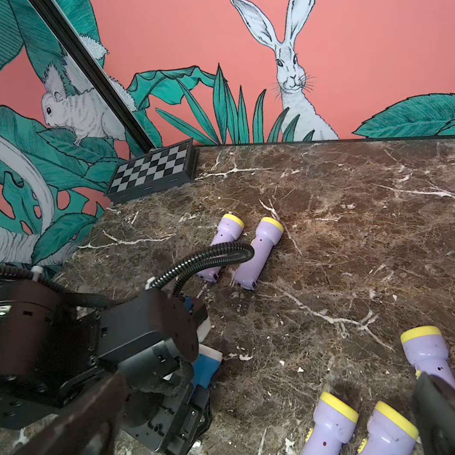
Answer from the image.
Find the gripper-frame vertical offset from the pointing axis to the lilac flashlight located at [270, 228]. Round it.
The up/down move of the end effector in its own frame that lines it up with the lilac flashlight located at [270, 228] is 15 centimetres down.
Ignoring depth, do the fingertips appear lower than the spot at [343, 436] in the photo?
No.
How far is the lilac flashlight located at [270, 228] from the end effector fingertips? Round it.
My estimate: 42 centimetres.
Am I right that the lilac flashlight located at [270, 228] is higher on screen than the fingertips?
Yes.
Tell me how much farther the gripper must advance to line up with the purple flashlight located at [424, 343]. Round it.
18 centimetres more.
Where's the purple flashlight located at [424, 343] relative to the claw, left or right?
My answer: right.
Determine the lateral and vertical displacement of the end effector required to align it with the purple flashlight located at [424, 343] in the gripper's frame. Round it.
Move the gripper 18 centimetres to the right and 18 centimetres down.
